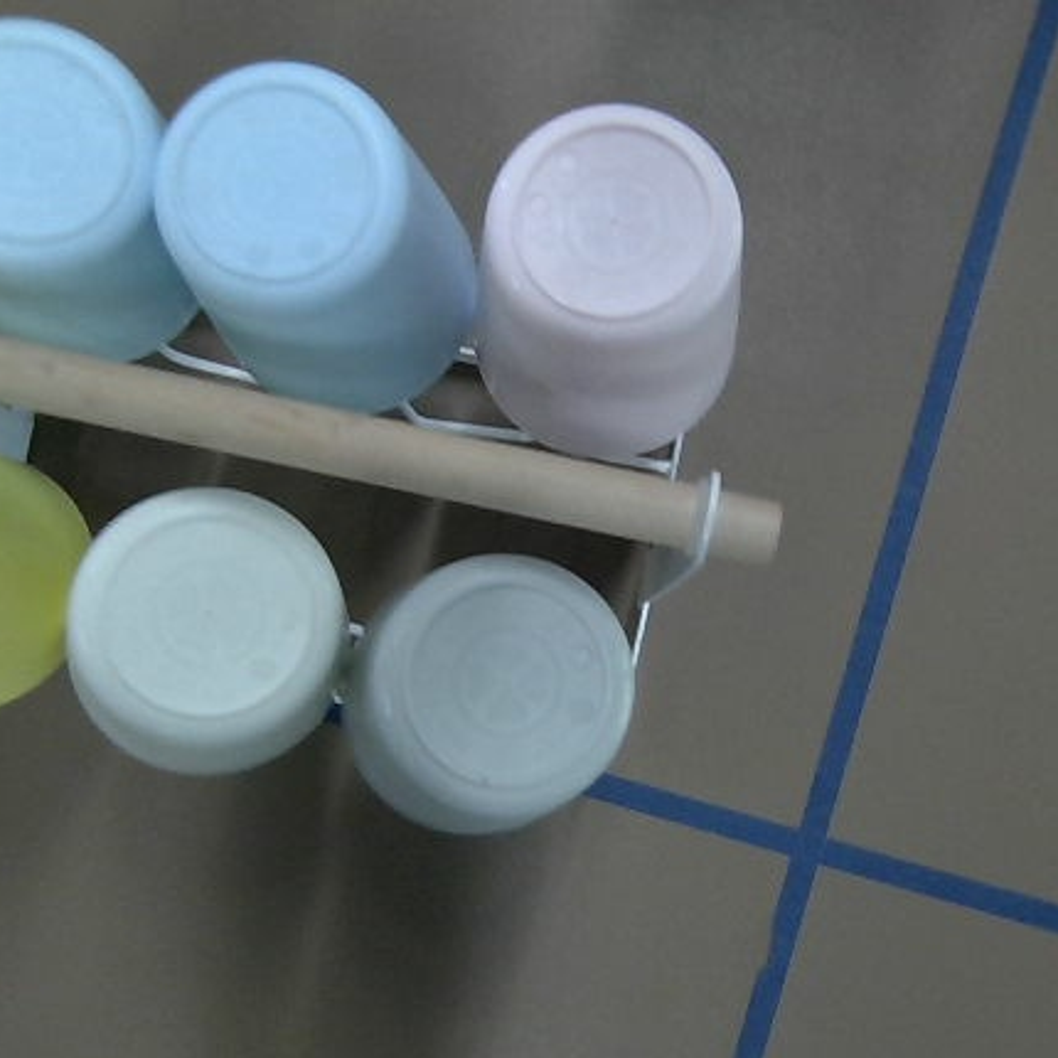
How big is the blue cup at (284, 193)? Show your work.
Real size ≈ 9.5 cm
Edge pixels: (212, 84), (417, 391)
Apparent size = sqrt((417 - 212)^2 + (391 - 84)^2) = 369 px
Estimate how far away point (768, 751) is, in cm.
39.8
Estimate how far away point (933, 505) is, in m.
0.40
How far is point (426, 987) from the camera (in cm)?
39.4
